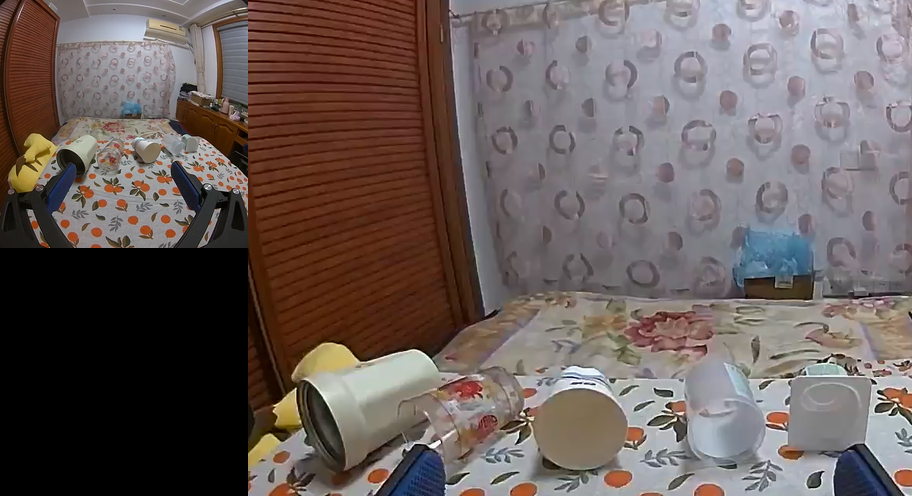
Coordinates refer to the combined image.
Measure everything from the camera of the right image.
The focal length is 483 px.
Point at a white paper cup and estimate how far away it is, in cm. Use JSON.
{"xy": [580, 428], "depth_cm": 35.5}
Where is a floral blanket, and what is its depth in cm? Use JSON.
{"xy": [681, 337], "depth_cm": 133.5}
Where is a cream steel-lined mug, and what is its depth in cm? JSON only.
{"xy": [370, 411], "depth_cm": 36.7}
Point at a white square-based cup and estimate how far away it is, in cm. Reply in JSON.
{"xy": [826, 411], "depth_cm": 34.5}
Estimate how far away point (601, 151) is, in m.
2.213
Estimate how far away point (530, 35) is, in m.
2.078
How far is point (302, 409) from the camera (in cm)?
37.2
